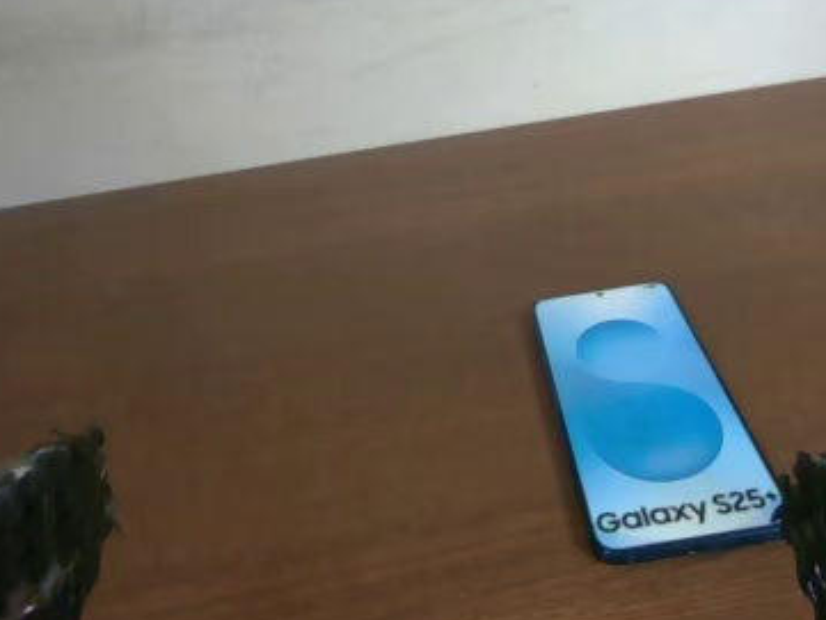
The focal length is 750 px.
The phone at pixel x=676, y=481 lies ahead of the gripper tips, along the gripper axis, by 14.9 centimetres.
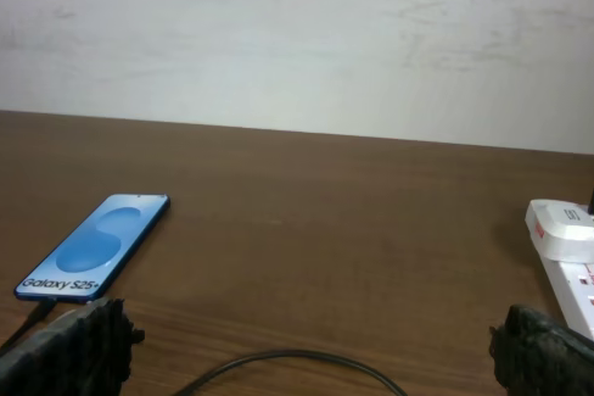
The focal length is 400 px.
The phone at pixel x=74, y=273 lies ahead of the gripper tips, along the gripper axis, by 20.4 centimetres.
